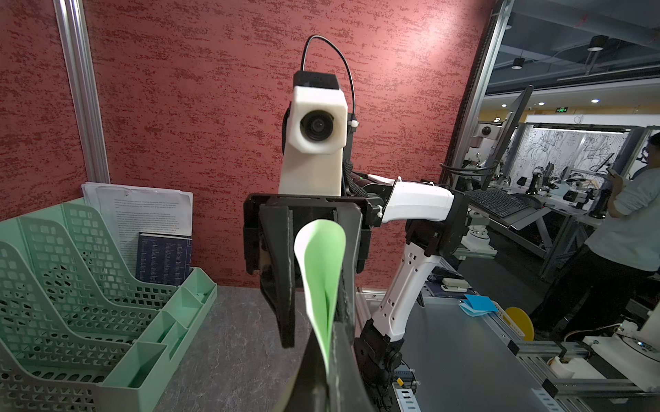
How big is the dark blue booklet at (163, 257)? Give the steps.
Real span ≈ 13.0 cm
Opposite edges: (161, 283), (165, 234)
Apparent span = sqrt((165 - 161)^2 + (283 - 234)^2) = 49 px
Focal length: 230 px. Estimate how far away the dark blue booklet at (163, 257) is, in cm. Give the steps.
Depth = focal length * real span / apparent span = 230 * 13.0 / 49 = 61.0 cm
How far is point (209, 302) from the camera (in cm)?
66.2
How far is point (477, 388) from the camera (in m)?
0.582
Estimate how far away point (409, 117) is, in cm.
69.1
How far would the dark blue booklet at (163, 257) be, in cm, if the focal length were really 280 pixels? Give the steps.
Depth = focal length * real span / apparent span = 280 * 13.0 / 49 = 74.3 cm
